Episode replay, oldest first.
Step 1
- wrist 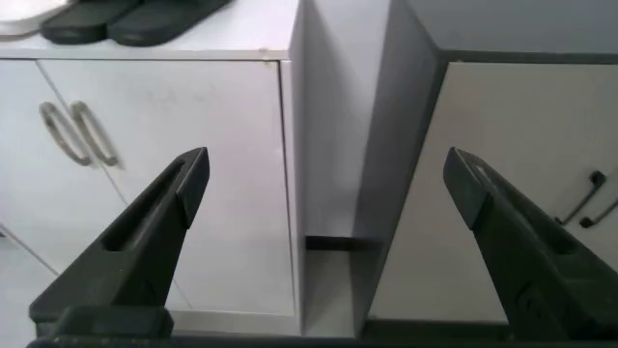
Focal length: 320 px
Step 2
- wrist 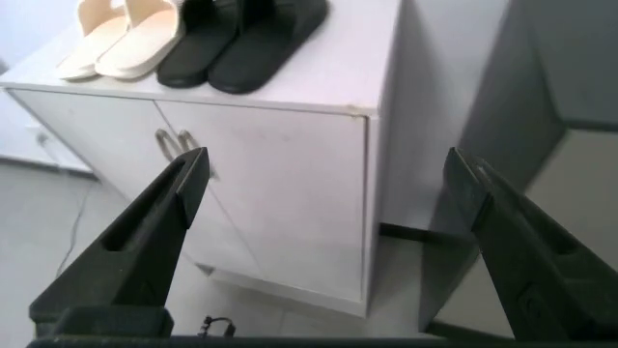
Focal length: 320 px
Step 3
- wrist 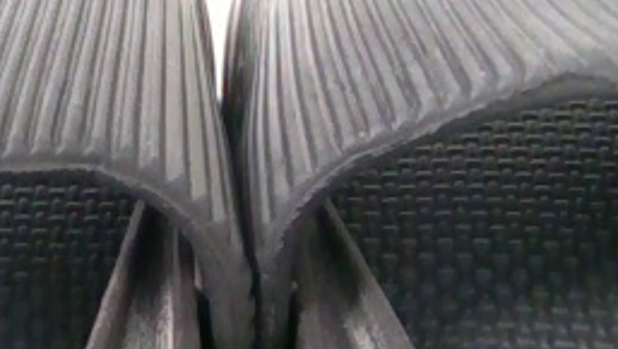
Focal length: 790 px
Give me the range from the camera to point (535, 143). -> 0.131 m
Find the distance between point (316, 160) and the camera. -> 0.081 m
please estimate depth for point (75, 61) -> 0.087 m
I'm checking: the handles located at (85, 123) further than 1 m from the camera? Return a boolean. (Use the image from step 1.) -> false
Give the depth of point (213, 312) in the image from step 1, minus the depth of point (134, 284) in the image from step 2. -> 0.845 m
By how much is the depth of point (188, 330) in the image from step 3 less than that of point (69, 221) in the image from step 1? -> 0.585 m
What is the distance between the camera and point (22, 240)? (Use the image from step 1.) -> 0.733 m
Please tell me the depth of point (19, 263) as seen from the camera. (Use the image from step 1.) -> 0.942 m
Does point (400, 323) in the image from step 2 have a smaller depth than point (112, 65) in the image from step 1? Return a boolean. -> false
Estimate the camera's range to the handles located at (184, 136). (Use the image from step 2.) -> 0.493 m
